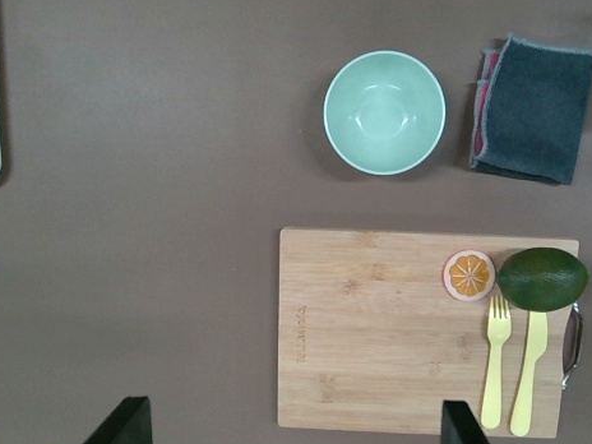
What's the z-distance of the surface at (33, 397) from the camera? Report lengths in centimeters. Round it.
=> 62 centimeters.
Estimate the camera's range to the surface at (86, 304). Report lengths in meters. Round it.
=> 0.60 meters.
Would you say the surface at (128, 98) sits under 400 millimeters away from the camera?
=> No.
